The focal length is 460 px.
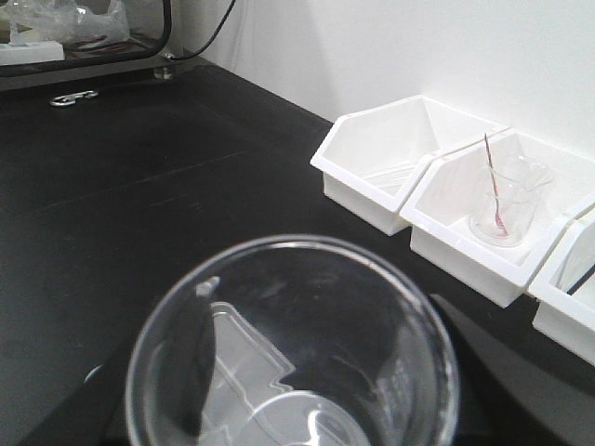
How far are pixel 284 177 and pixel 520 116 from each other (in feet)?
1.156

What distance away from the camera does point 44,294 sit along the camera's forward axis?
48.5cm

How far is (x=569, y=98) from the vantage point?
59.6cm

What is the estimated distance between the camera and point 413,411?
97 millimetres

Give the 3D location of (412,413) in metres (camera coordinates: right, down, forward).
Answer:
(0.024, 0.042, 0.097)

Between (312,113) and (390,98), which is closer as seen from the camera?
(390,98)

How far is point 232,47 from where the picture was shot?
1.122 m

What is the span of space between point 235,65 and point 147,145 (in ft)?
1.417

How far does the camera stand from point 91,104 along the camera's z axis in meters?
0.921

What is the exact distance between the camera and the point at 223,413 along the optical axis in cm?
10.7

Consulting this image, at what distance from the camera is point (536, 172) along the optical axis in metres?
0.615

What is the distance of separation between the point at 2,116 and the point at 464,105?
0.807 m

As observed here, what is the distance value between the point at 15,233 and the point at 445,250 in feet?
1.702

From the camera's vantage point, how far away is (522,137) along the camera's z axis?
2.124 ft

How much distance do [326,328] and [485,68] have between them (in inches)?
25.60

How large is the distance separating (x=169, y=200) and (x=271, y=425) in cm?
58.2

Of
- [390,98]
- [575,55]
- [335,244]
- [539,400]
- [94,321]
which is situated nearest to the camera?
[539,400]

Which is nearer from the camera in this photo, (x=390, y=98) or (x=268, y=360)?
(x=268, y=360)

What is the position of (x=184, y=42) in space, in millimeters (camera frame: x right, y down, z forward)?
(-301, -446, 1218)

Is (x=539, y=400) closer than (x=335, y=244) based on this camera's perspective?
Yes

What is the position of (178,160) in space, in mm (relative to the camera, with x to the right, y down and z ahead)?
(-199, -84, 761)

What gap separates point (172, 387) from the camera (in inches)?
3.77

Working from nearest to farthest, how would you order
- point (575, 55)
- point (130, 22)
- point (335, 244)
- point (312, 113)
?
1. point (335, 244)
2. point (575, 55)
3. point (312, 113)
4. point (130, 22)
